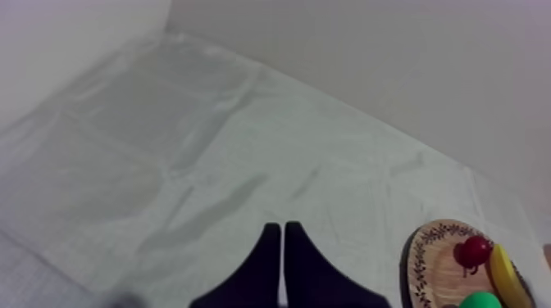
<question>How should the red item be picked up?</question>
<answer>Gently, gripping it around its sides.</answer>
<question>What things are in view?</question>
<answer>A patterned plate with red, yellow and green fruit-like items sits on a pale cloth, with dark gripper fingers at the bottom edge.</answer>
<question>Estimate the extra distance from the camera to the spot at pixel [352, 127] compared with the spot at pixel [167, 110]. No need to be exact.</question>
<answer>5 in</answer>
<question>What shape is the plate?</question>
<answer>The plate looks round, though part of it is out of view.</answer>
